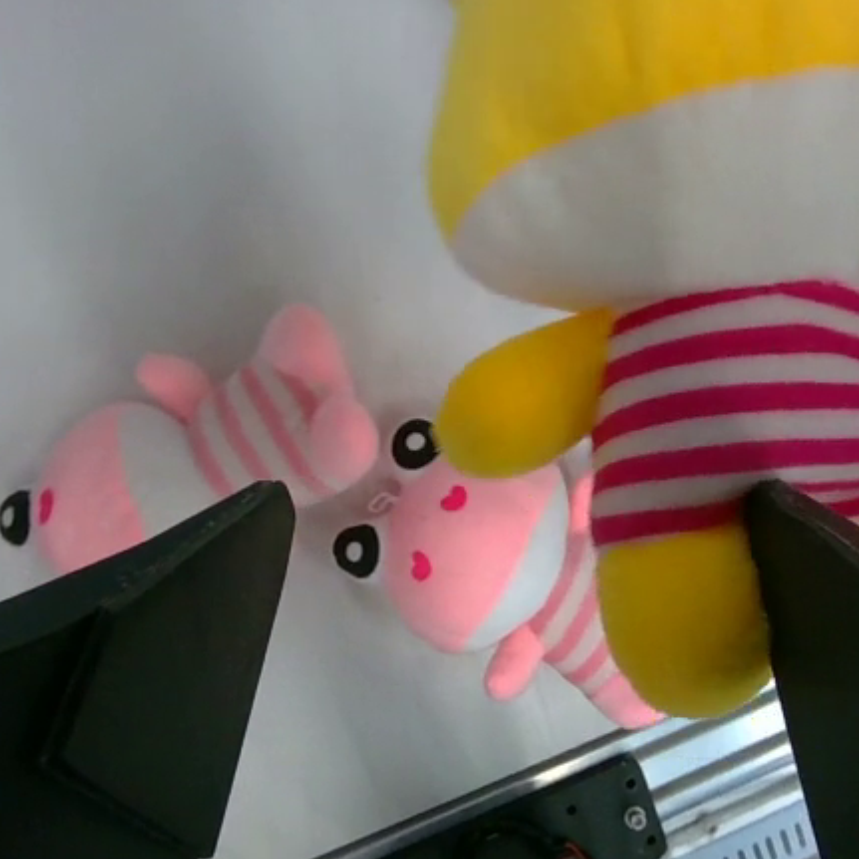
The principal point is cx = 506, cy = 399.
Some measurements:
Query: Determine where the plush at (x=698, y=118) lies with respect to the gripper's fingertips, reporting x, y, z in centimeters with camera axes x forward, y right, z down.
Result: (-1.9, 3.1, -6.7)
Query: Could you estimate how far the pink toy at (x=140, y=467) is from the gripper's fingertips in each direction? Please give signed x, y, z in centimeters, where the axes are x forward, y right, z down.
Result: (21.8, -17.5, 1.3)
